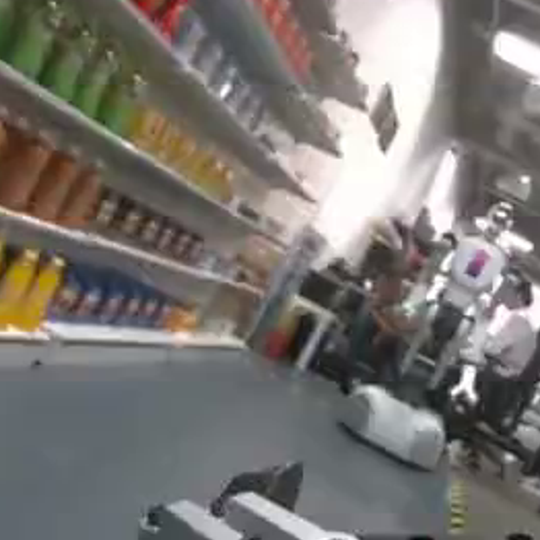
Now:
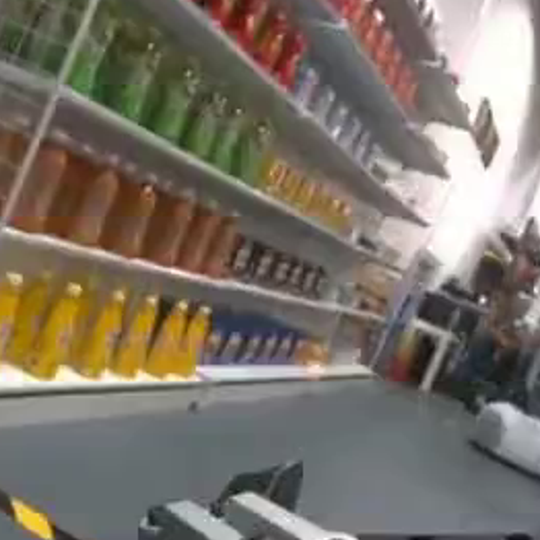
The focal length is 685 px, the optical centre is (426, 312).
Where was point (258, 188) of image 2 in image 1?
[129, 140]
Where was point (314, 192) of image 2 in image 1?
[194, 152]
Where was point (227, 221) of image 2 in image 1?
[91, 171]
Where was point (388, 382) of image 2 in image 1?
[260, 356]
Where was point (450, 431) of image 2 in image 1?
[321, 411]
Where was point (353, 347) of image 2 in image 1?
[227, 318]
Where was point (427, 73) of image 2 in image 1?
[325, 46]
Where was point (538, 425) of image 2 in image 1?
[408, 411]
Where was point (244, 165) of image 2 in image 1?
[113, 113]
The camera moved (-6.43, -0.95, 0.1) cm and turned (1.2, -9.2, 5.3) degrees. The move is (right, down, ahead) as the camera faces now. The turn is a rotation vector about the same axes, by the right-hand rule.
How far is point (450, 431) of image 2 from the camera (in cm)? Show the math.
Match in image 1: (321, 411)
Lens distortion: small
With the camera's turn undone = (321, 411) rotated by (-1.2, 9.2, -5.3) degrees = (442, 429)
Parallax in x = 442 - 450 = -8 px, too small to triangulate
Depth by eye ≈ 415.1 cm
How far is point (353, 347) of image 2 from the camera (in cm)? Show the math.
Match in image 1: (227, 318)
Lens distortion: small
With the camera's turn undone = (227, 318) rotated by (-1.2, 9.2, -5.3) degrees = (344, 345)
Parallax in x = 344 - 353 = -9 px, too small to triangulate
Depth by eye ≈ 441.7 cm
